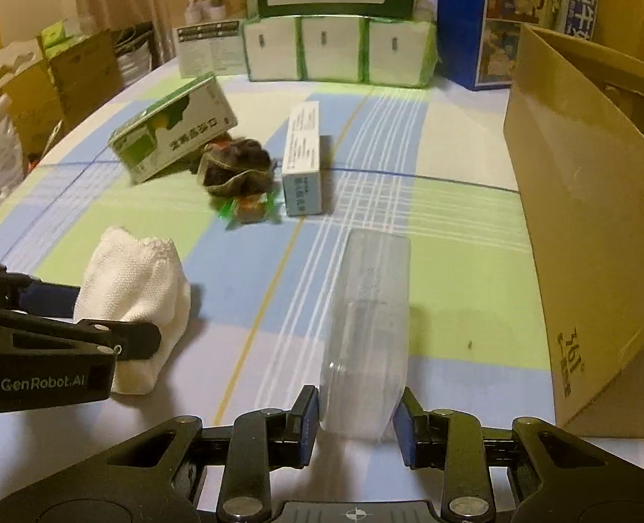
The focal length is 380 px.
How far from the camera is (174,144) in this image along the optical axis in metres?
0.34

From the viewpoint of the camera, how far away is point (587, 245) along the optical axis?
0.15 meters

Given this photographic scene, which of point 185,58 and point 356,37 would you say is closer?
point 356,37

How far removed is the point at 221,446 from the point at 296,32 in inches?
19.68

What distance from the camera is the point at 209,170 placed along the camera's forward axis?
0.938 ft

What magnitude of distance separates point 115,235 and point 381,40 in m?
0.40

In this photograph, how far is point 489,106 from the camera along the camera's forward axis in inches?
16.82

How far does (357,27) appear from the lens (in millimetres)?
423

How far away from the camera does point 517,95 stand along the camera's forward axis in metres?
0.31

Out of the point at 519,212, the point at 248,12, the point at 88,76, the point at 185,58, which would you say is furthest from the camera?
the point at 88,76

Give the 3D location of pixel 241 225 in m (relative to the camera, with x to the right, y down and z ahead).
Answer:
(-0.060, -0.027, 0.283)

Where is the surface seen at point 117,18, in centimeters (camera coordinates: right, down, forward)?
(-99.9, -118.9, 139.0)

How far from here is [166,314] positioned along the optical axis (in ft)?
0.62

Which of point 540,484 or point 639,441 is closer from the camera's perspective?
point 540,484

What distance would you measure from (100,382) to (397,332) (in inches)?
4.26

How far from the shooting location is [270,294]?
23.1 cm

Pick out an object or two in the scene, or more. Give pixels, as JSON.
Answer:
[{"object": "clear plastic case", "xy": [369, 328]}]

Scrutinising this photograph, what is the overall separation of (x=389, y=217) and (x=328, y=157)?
3.92 inches
